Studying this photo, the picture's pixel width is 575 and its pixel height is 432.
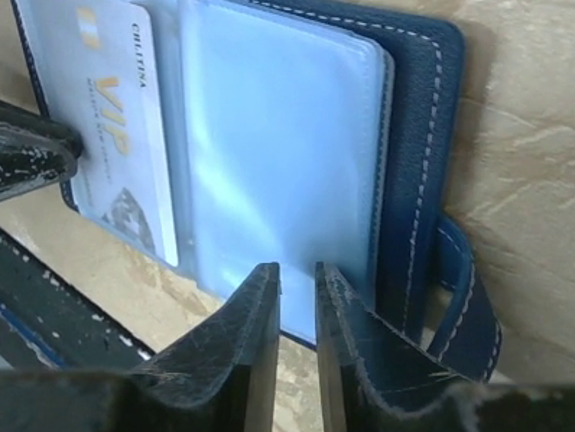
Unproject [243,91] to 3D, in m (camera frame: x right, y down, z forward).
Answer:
(-0.011, -0.030, 0.138)

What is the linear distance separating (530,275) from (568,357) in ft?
0.068

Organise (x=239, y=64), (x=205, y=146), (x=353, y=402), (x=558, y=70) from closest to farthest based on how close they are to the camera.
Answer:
1. (x=353, y=402)
2. (x=558, y=70)
3. (x=239, y=64)
4. (x=205, y=146)

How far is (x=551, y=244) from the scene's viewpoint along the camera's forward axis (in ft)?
0.377

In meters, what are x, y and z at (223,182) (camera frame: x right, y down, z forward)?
(-0.018, -0.009, 0.158)

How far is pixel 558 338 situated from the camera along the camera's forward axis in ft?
0.402

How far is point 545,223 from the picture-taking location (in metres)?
0.114

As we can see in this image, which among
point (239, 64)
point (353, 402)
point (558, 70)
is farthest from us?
point (239, 64)

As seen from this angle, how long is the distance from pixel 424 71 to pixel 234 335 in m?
0.062

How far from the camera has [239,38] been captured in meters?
0.132

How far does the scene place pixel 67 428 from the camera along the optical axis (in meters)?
0.032

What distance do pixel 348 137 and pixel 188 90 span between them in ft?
0.163

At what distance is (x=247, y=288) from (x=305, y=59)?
51 millimetres

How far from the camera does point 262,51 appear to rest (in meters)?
0.129

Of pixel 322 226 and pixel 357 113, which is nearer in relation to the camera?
pixel 357 113

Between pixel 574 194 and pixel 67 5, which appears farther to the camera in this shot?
pixel 67 5

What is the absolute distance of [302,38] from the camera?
0.120 m

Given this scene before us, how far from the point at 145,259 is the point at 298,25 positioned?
0.129 meters

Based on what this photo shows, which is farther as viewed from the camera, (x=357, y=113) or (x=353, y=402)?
(x=357, y=113)

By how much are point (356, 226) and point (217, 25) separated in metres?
0.058

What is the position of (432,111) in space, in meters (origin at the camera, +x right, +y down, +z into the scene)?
(0.029, -0.021, 0.112)

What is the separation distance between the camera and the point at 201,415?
4.3 cm

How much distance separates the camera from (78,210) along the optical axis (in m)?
0.227
